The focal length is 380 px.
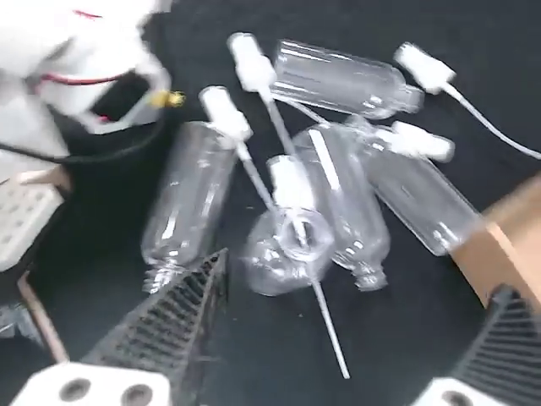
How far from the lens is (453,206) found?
26.0cm

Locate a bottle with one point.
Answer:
(283, 249)

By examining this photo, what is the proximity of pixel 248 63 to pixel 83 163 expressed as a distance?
0.459 feet

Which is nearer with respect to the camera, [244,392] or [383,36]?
[244,392]

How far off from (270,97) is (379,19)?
0.120 metres

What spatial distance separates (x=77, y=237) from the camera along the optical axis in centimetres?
25.1

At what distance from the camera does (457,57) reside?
321mm

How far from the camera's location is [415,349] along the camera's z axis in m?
0.260

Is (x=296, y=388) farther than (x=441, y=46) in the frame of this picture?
No

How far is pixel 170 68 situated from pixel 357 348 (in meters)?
0.240

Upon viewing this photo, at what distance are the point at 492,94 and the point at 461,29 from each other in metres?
0.063

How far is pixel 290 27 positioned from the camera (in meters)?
0.309

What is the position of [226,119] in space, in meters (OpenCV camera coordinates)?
(-0.028, -0.056, 0.270)

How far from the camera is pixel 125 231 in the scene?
25.6 cm

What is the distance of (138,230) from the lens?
257 mm

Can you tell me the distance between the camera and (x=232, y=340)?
246mm

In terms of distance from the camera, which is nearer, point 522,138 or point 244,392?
point 244,392

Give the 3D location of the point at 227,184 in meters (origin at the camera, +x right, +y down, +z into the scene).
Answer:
(-0.026, -0.009, 0.261)
